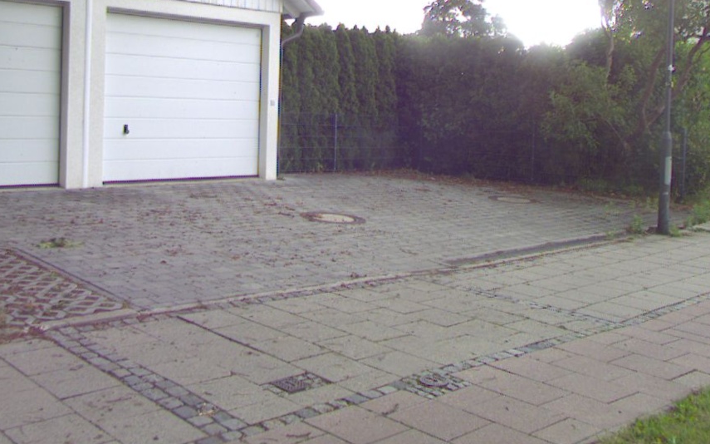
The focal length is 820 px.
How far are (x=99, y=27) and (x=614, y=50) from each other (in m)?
9.28

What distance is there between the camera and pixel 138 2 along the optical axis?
413 inches

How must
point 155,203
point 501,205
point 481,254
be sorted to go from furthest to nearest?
point 501,205 > point 155,203 > point 481,254

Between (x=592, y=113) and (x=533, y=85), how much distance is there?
1.87m

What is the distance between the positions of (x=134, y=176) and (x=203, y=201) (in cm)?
164

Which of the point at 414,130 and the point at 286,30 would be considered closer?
the point at 286,30

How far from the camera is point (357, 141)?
15914mm

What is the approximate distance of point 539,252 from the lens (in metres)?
8.70

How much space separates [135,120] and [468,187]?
18.3 ft

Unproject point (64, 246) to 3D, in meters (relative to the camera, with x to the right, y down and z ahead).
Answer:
(-2.46, 0.21, 6.79)

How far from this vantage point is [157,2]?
10.7m

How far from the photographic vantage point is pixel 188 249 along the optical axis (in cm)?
718

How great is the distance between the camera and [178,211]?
356 inches

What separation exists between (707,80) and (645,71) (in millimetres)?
995

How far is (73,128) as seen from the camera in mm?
10034

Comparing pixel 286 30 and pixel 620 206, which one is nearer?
pixel 620 206

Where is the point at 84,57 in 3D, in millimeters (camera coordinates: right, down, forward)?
(-3439, -1985, 10020)

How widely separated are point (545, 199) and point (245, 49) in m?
4.98

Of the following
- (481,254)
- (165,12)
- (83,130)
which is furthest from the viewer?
(165,12)

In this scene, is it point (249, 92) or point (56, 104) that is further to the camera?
point (249, 92)

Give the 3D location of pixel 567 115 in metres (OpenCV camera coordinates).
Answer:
(3.64, -1.82, 14.79)

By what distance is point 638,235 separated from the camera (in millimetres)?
10272

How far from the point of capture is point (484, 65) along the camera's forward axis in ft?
51.9
